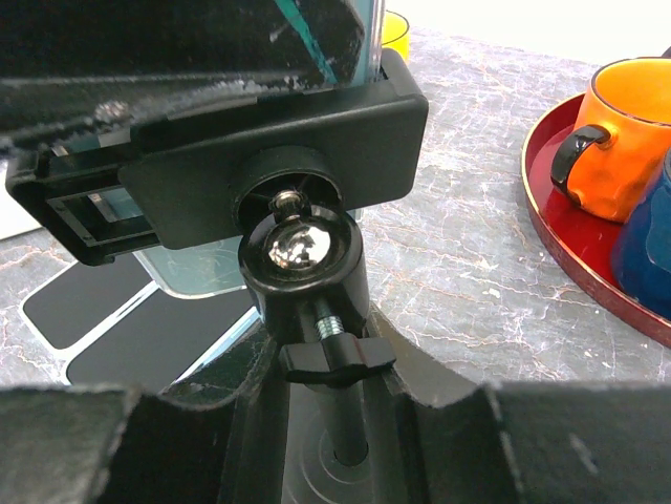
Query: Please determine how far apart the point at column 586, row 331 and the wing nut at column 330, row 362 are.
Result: 23.7 cm.
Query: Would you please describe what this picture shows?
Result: A close-up of a black clamp-style holder on a ball joint stands over a grey marbled surface, with colourful mugs and a round tray nearby.
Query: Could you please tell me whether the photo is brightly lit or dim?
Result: The photo is brightly lit.
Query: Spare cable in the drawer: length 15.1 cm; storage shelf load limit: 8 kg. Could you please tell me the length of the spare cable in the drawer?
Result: 15.1 cm
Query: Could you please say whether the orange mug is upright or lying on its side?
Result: The orange mug is upright.
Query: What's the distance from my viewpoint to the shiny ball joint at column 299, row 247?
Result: 8.6 cm.
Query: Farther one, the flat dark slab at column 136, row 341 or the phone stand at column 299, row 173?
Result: The flat dark slab.
